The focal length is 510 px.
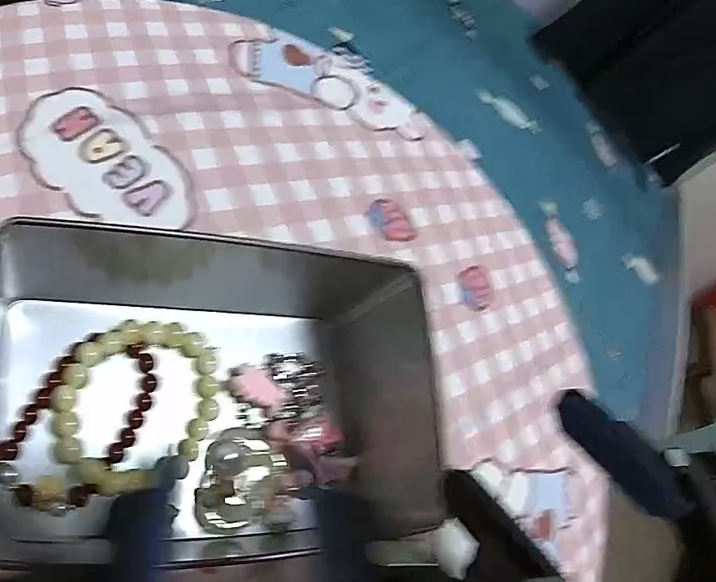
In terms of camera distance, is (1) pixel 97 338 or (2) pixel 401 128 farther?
(2) pixel 401 128

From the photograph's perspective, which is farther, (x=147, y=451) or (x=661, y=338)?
(x=661, y=338)

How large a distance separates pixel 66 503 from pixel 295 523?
3.57 inches

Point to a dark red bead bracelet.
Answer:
[37,407]

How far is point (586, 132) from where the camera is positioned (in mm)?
1240

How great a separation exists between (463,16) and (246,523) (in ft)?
4.171

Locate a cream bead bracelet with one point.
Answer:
[139, 335]

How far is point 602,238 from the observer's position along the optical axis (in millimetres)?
1035

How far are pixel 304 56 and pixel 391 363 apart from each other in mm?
211

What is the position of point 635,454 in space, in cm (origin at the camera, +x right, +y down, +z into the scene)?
(9.3, 4.9, 14.2)

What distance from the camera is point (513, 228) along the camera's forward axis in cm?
35.1

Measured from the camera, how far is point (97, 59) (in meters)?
0.221

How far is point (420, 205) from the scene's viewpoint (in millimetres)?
305

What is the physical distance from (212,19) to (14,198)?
0.171 metres

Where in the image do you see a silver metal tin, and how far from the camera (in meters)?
(394, 325), 0.195 meters

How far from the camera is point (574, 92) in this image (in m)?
1.329

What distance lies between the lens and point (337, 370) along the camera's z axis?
0.746 ft

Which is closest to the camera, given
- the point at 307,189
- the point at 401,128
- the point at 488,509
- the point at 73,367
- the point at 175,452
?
the point at 488,509

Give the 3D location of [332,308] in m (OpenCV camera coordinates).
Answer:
(-0.011, 0.008, 0.219)

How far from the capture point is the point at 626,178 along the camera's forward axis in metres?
1.288
